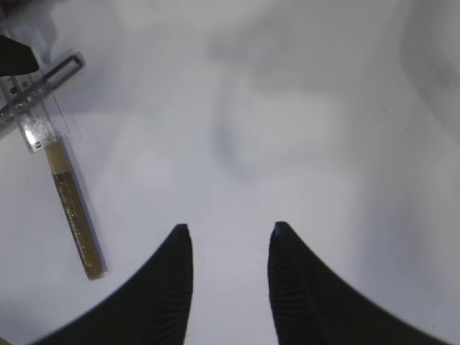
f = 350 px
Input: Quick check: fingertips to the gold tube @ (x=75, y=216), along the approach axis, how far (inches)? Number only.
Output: 6.4
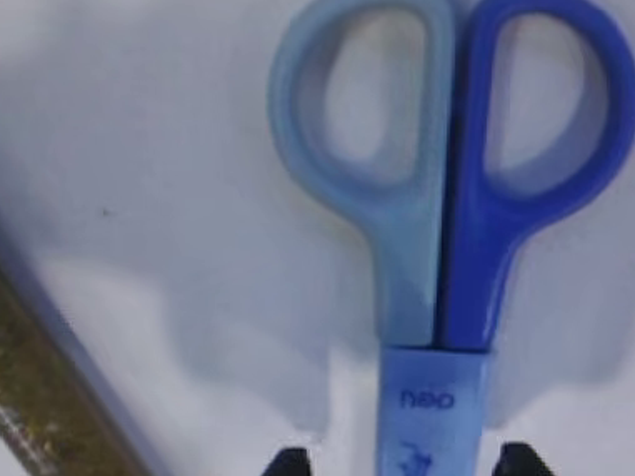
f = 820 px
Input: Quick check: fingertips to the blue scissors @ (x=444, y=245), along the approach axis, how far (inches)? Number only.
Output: 0.6
